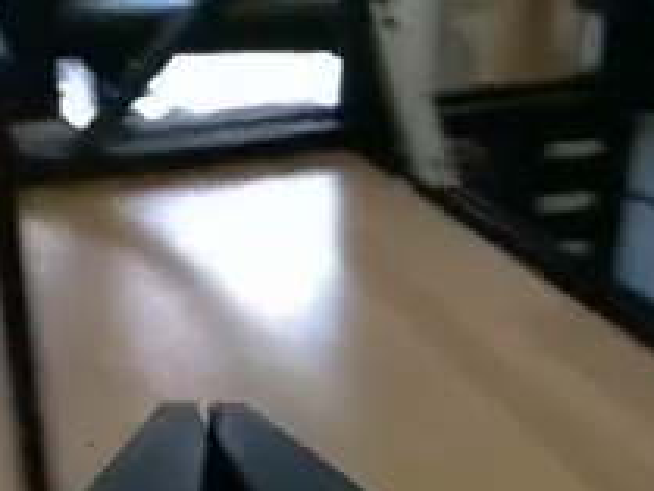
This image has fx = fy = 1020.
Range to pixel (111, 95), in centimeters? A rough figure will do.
Close to 76 cm.
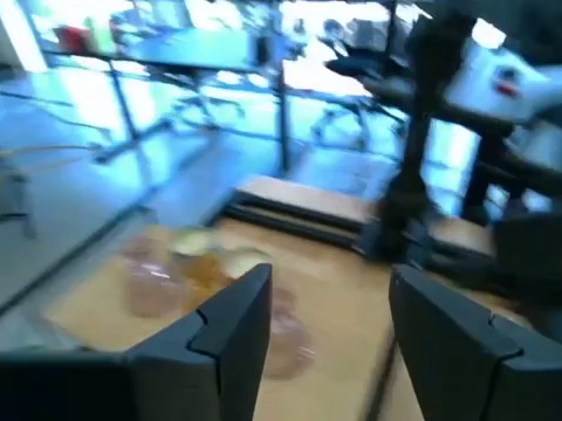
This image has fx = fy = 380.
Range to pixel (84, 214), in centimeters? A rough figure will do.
Close to 240 cm.
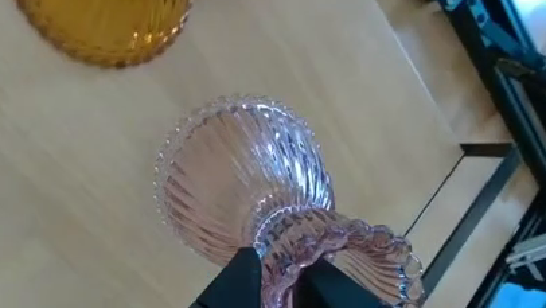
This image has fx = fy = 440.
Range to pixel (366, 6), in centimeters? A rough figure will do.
Close to 25 cm.
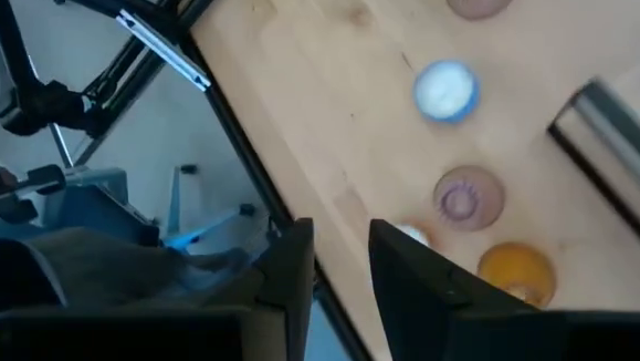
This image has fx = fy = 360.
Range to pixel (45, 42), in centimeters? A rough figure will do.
Close to 235 cm.
